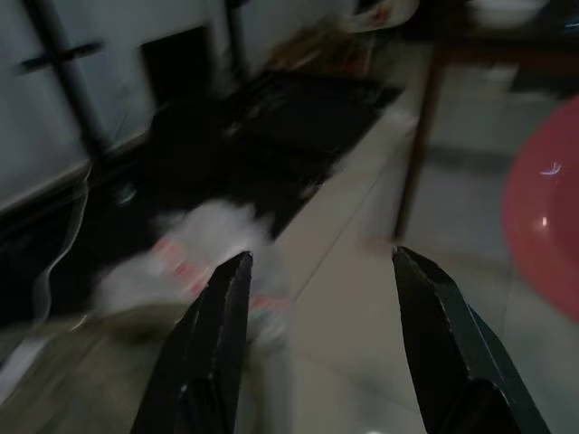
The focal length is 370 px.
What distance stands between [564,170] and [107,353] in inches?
22.42

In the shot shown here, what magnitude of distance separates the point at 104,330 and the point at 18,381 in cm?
11.3

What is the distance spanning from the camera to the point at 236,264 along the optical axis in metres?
0.10

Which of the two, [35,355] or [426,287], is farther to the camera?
[35,355]

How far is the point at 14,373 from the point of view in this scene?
0.48m

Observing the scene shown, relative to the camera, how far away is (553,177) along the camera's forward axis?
317 millimetres

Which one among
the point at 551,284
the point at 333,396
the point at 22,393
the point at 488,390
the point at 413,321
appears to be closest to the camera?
the point at 488,390

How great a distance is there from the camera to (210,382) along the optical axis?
0.07 metres

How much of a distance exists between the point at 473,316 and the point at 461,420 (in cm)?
2.0

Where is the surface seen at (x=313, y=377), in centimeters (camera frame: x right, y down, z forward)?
(4.8, 37.2, 84.7)

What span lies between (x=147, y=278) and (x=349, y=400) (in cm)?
53.8

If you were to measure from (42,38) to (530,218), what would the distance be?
4.096 ft

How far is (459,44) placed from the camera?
845 mm

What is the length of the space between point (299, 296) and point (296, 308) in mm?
43

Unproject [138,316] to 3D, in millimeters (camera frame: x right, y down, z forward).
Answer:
(-248, 161, 590)

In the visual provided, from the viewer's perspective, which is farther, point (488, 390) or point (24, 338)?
point (24, 338)

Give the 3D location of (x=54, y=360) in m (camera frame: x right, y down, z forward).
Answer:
(-0.319, 0.193, 0.490)

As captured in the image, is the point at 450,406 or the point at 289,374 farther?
the point at 289,374

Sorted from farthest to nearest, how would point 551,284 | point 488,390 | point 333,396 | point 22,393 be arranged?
point 333,396 > point 22,393 > point 551,284 > point 488,390

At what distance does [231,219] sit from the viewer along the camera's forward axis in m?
0.93

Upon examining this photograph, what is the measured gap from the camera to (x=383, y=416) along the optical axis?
30.99 inches

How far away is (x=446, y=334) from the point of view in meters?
0.08

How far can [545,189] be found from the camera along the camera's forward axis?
0.32 m
